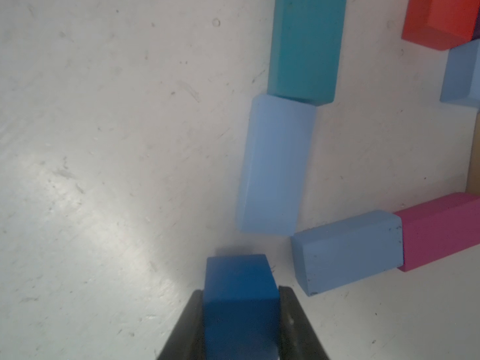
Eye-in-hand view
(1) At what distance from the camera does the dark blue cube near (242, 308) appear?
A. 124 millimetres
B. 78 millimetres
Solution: B
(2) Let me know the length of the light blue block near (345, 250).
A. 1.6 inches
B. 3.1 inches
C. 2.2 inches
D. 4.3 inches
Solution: C
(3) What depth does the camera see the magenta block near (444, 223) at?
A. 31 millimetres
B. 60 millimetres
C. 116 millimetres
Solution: C
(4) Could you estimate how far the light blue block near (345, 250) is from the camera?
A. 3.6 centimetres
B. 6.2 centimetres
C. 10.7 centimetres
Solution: C
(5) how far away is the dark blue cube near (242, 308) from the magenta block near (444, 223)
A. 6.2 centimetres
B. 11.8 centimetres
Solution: B
